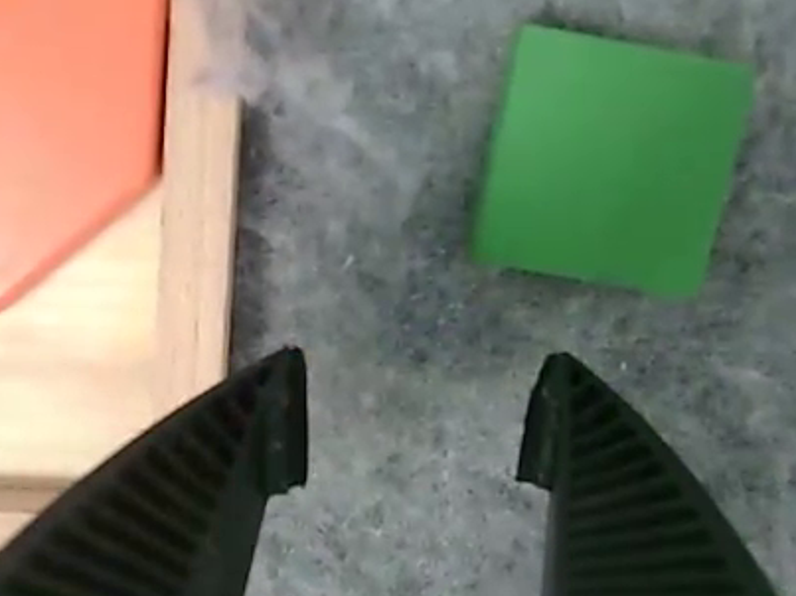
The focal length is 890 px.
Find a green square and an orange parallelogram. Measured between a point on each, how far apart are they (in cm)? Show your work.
Green square: at (615, 156), depth ≈ 13.9 cm
Orange parallelogram: at (68, 101), depth ≈ 13.9 cm
Gap in the image plane ≈ 8.5 cm
Depth gap = 13.9 - 13.9 = 0.0 cm
Total distance = √(gap in the image plane² + depth gap²) = √(8.5² + 0.0²) = 8.5 cm
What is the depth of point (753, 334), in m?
0.154
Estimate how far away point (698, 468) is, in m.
0.157
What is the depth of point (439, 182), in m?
0.149
